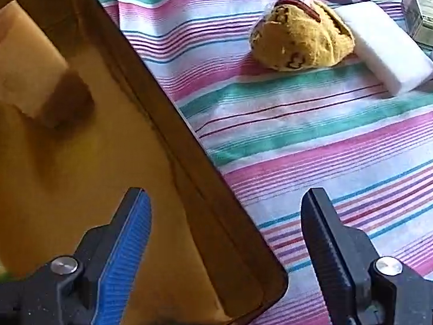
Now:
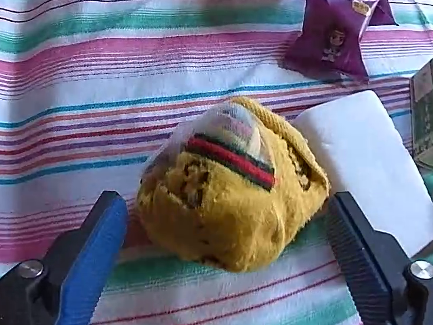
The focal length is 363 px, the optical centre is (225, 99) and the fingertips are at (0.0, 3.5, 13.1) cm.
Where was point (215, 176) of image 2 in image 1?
[291, 10]
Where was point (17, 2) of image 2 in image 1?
out of view
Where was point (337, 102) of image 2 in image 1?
[350, 5]
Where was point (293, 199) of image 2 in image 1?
[333, 34]
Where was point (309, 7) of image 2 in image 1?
out of view
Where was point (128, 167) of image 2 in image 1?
[239, 42]
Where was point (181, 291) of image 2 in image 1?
[281, 96]
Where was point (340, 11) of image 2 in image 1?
out of view
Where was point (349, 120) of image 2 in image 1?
[359, 13]
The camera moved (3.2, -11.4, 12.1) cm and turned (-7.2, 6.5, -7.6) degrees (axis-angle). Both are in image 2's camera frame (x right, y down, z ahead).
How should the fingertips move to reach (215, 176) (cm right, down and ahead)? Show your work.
In image 1: (291, 10)
Lens distortion: small
Corrected for the turn = (291, 10) rotated by (7.2, -6.5, 7.6) degrees = (265, -31)
Shift in y = -31 - 176 = -207 px
Pixels from centre = -31 - 99 = -130 px
Depth = (focal length * move down - pixels from centre * move ahead) / shift = (363 * (-11.4) - (-130) * 12.1) / (-207) = (-4138.2 - (-1573)) / (-207) = -2565.2 / (-207) = 12.4 cm
Right of the camera = (x - centre x) * depth / focal length = (215 - 225) * 12.4 / 363 = -0.3 cm
Down from the camera = (y - centre y) * depth / focal length = (176 - 99) * 12.4 / 363 = 2.6 cm
From the fingertips = (right, down, depth) - fingertips = (-0.3, 2.6, 12.4) - (0.0, 3.5, 13.1) = (-0.3, -0.9, -0.7) cm
Between the fingers? yes
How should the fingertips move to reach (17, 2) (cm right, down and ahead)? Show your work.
In image 1: out of view, so can't triangulate
Estimated depth: about 20.1 cm
Right of the camera: about -13.4 cm
Down from the camera: about -6.2 cm
From the fingertips = (right, down, depth) - fingertips = (-13.4, -6.2, 20.1) - (0.0, 3.5, 13.1) = (-13.4, -9.7, 7.0) cm
Between the fingers? no
